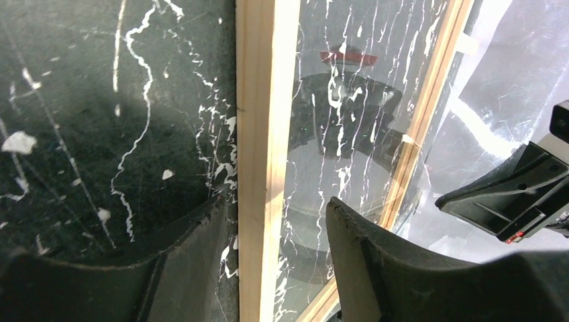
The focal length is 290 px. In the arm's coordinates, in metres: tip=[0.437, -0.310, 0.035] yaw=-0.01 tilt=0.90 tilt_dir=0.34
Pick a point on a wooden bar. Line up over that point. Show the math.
Wooden bar: pixel (267, 17)
Spot straight below the gripper: (274, 198)
Error right in the picture ~ 0.001 m
Error up in the picture ~ 0.084 m
Picture right, in the arm's axes = (cos(yaw), sin(yaw)) = (cos(-0.01), sin(-0.01)) = (1.000, -0.010)
Picture up, in the arm's axes = (-sin(yaw), cos(yaw)) = (0.010, 1.000)
Move = error right * picture right + error up * picture up = 0.001 * (1.000, -0.010) + 0.084 * (0.010, 1.000) = (0.002, 0.084) m
Target = tip + move = (0.437, -0.310) + (0.002, 0.084) = (0.439, -0.226) m
Distance to move = sqrt(0.002**2 + 0.084**2) = 0.084 m
Lined up before moving (within 0.02 m)? 0.084 >= 0.02, so no
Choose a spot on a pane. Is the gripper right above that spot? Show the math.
Pane: pixel (368, 39)
Spot straight below the gripper: (274, 198)
Error right in the picture ~ 0.125 m
Error up in the picture ~ 0.055 m
Picture right, in the arm's axes = (cos(yaw), sin(yaw)) = (cos(-0.01), sin(-0.01)) = (1.000, -0.010)
Picture up, in the arm's axes = (-sin(yaw), cos(yaw)) = (0.010, 1.000)
Move = error right * picture right + error up * picture up = 0.125 * (1.000, -0.010) + 0.055 * (0.010, 1.000) = (0.126, 0.054) m
Target = tip + move = (0.437, -0.310) + (0.126, 0.054) = (0.563, -0.256) m
Distance to move = sqrt(0.126**2 + 0.054**2) = 0.137 m
Lined up (within 0.02 m)? 0.137 >= 0.02, so no
